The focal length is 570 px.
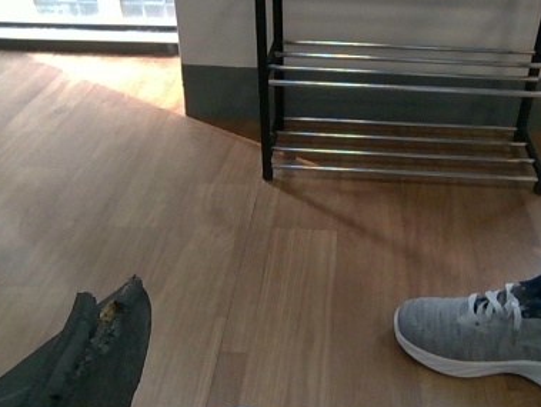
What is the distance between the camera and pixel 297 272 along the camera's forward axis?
0.822 metres

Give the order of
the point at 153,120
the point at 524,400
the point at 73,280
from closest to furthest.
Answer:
the point at 524,400 → the point at 73,280 → the point at 153,120

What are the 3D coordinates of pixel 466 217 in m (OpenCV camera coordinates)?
(0.318, 0.023, 0.901)

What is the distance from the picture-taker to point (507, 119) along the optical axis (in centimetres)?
114.2

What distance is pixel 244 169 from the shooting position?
1059 millimetres

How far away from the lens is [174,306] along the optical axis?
2.574ft

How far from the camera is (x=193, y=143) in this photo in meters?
1.149

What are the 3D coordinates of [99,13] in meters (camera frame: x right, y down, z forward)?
(-0.488, -0.546, 1.659)

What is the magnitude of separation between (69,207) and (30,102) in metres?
0.469

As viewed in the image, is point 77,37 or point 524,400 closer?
point 524,400

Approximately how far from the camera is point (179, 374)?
2.291 feet

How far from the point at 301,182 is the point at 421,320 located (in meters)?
0.398

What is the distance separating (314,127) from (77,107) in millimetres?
534

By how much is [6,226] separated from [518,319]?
78.3 cm

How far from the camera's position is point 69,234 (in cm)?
93.0

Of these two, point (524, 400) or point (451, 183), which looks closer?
point (524, 400)

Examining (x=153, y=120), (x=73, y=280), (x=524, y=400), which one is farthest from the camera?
(x=153, y=120)

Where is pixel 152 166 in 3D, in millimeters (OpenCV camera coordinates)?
(-218, -70, 1083)

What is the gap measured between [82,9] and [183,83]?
0.642 meters

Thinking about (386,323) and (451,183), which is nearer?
(386,323)

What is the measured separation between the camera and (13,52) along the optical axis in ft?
5.222

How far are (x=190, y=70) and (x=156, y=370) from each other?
684mm

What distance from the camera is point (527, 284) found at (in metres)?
0.644
